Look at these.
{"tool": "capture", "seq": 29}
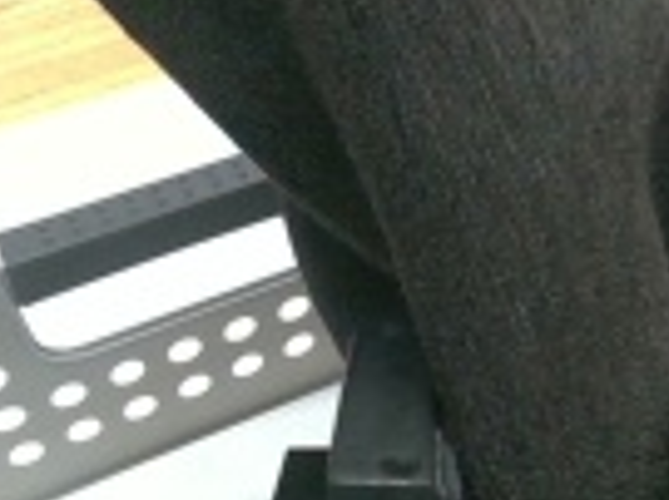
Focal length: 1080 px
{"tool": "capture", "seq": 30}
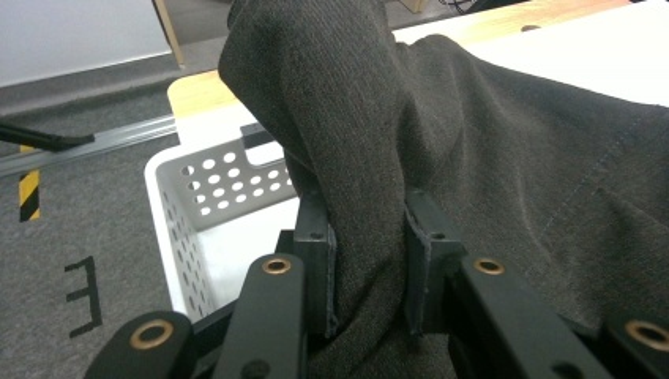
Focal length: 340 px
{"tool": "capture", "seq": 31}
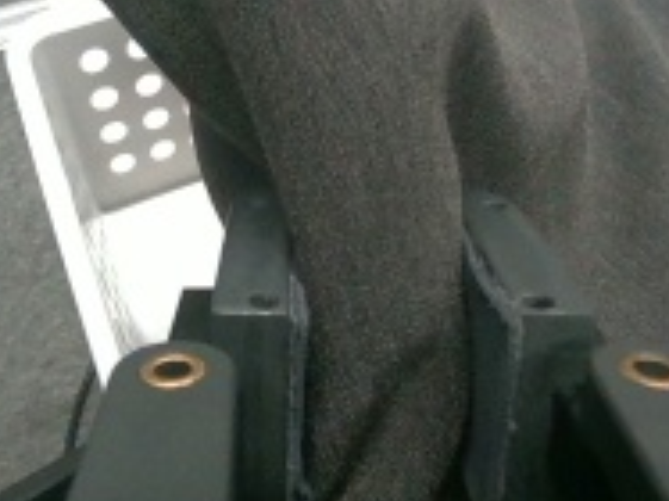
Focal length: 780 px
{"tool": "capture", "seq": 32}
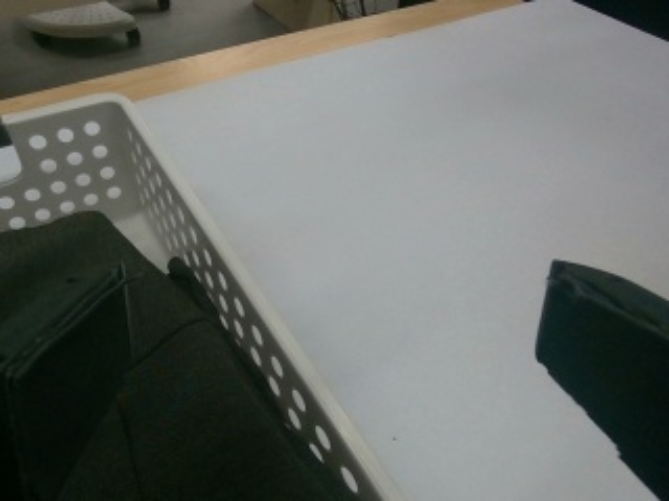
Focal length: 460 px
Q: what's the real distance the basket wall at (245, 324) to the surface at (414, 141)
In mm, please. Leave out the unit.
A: 262
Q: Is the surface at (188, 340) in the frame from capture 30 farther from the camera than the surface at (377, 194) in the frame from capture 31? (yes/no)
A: no
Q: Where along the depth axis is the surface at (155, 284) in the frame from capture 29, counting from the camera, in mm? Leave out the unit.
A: 335
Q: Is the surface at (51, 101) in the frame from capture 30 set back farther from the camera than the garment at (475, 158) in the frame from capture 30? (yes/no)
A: yes
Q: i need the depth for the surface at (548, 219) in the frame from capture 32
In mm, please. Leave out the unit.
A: 340
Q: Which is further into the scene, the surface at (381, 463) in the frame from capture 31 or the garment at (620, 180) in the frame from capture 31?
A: garment at (620, 180) in the frame from capture 31
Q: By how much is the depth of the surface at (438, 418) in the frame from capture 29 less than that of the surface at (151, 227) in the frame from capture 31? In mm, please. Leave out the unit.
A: 197
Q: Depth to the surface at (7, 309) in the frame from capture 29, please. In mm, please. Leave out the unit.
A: 243
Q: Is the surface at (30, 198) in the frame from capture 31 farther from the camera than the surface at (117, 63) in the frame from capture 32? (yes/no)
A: no
